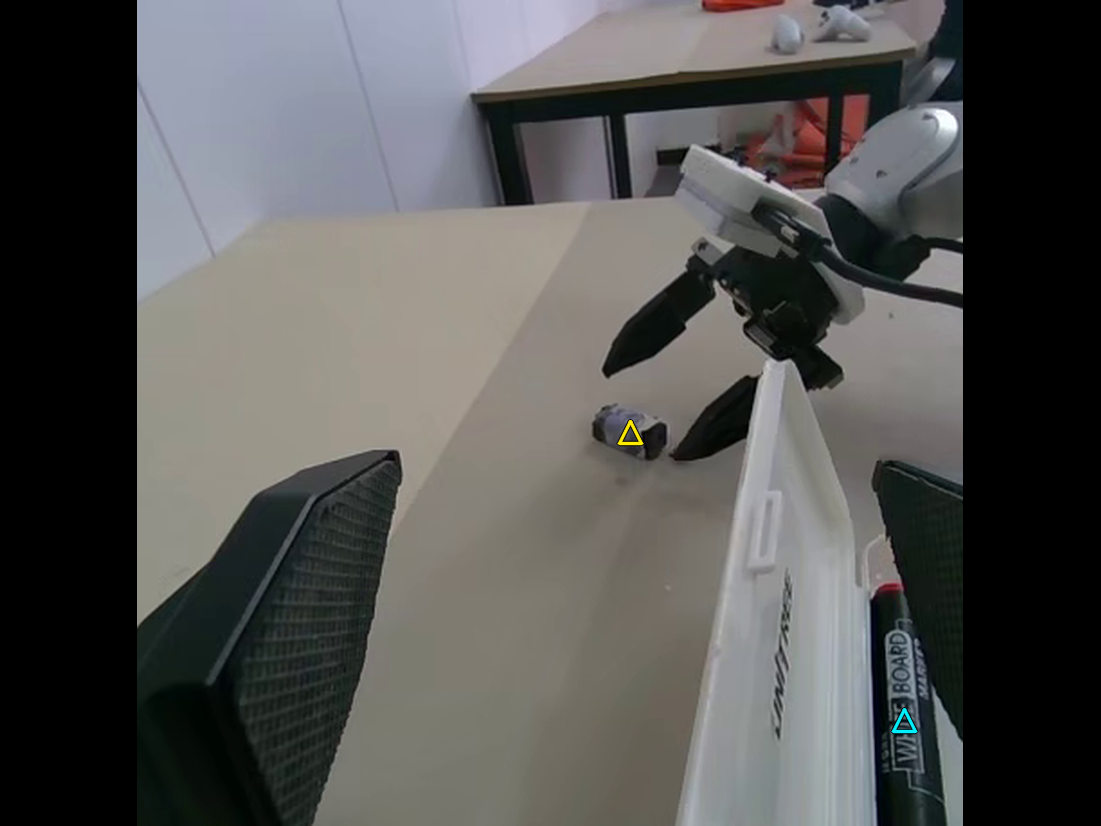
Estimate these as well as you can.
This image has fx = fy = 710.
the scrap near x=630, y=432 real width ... 23 mm
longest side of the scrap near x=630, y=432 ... 40 mm
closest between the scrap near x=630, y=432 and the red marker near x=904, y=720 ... the red marker
